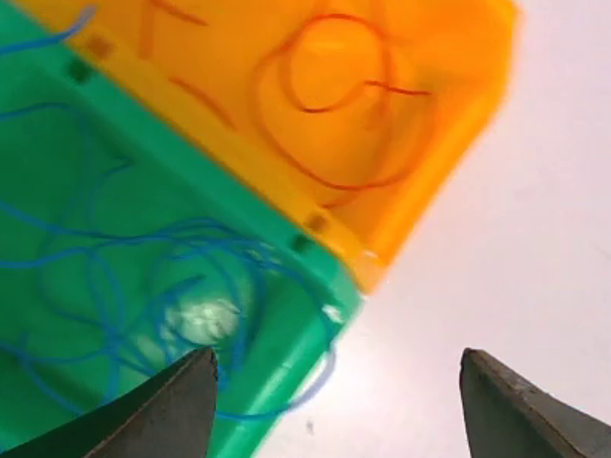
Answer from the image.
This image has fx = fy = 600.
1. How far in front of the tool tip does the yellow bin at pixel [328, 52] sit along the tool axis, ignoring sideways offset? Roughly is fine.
18 cm
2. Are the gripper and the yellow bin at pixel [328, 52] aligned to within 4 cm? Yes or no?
yes
